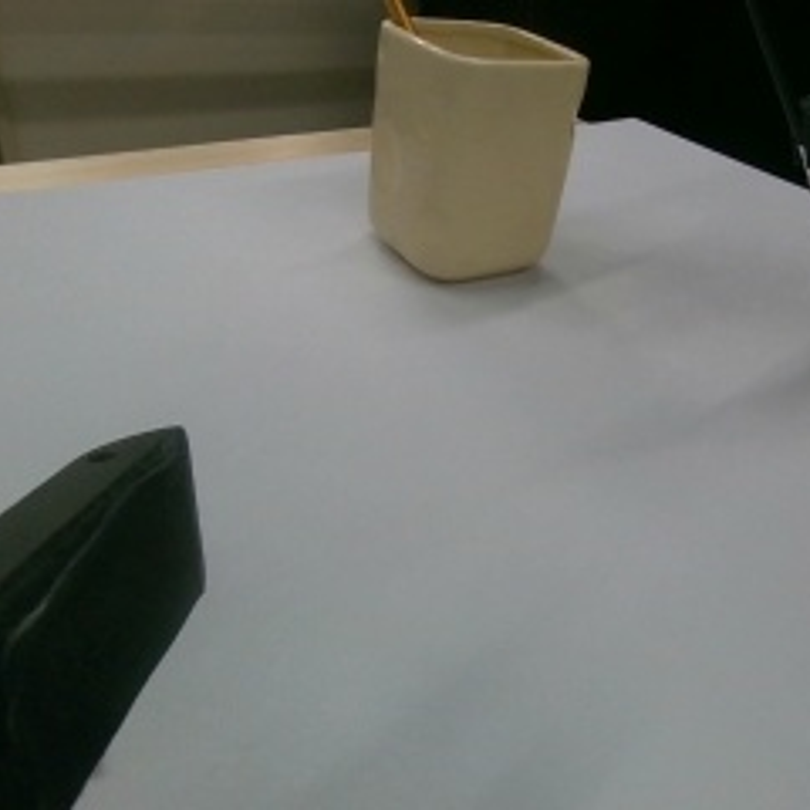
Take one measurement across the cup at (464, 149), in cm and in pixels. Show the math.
True span ~ 9.7 cm
Opposite edges: (374, 143), (569, 158)
Apparent span = sqrt((569 - 374)**2 + (158 - 143)**2) = 196 px
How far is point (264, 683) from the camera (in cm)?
18.9
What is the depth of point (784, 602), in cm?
23.8
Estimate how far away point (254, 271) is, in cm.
36.0
